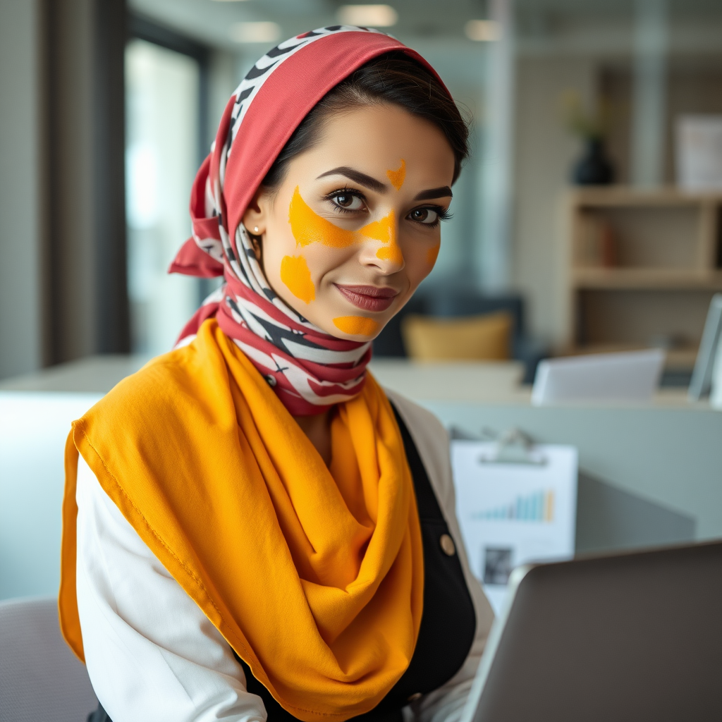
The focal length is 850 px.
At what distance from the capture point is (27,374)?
10.6 feet

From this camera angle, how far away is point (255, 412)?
94 centimetres

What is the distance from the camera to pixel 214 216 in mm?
1032

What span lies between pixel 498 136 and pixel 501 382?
4.50 m

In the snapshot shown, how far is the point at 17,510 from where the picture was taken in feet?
4.92

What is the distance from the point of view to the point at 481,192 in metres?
6.13

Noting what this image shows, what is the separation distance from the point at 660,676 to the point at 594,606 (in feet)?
0.27

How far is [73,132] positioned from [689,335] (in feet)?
13.6

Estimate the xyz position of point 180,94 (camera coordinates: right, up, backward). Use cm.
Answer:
(-125, 184, -588)

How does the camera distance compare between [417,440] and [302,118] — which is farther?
[417,440]

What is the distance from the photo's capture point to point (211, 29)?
5922 mm

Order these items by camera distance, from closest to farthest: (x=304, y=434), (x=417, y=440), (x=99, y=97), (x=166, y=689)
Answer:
(x=166, y=689)
(x=304, y=434)
(x=417, y=440)
(x=99, y=97)

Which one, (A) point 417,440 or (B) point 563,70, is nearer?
(A) point 417,440

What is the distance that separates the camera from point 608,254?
5402 mm

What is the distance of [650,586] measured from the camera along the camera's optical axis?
1.86 ft

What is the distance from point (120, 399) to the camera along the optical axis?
0.86 meters

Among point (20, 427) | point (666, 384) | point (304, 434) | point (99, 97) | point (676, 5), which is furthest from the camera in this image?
point (676, 5)

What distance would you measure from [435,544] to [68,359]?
8.98 feet

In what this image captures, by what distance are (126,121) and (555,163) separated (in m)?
3.40

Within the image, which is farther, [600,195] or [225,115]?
[600,195]

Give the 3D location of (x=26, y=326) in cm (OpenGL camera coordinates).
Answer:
(-128, 13, -324)

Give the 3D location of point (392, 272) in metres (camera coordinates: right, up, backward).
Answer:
(0.03, 0.09, -0.86)

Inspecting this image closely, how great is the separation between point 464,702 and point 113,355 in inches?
113
